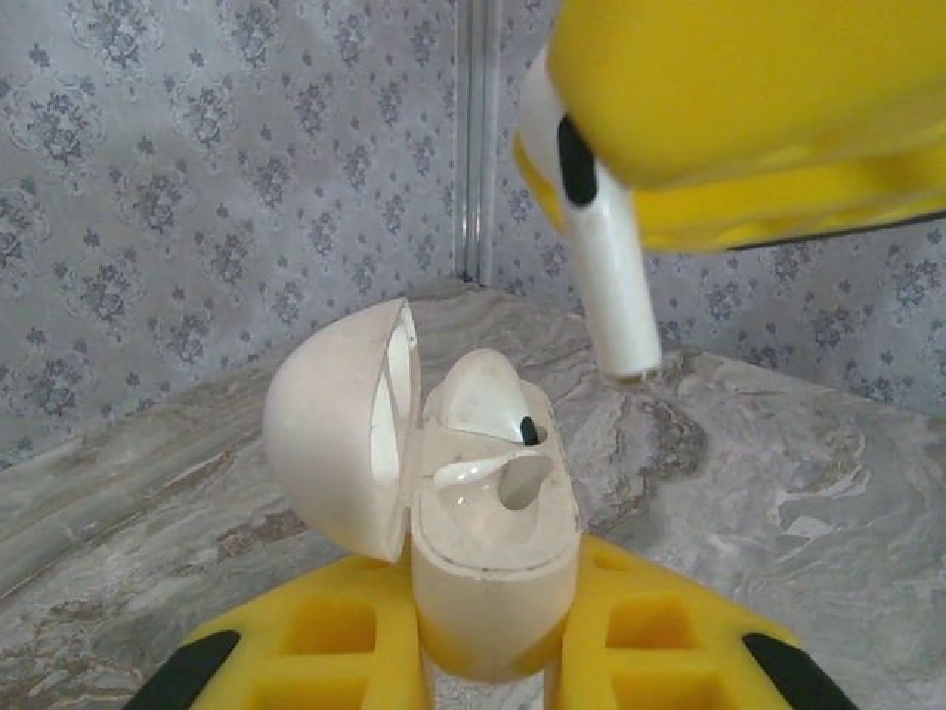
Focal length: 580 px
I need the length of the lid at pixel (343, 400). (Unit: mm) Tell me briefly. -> The actual length of the lid at pixel (343, 400) is close to 29 millimetres.
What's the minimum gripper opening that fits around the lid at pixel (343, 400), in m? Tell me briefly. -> The physical width of the lid at pixel (343, 400) comes out to 0.019 metres.
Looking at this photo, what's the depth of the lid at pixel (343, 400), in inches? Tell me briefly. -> The distance between the lens and the lid at pixel (343, 400) is 2.5 inches.
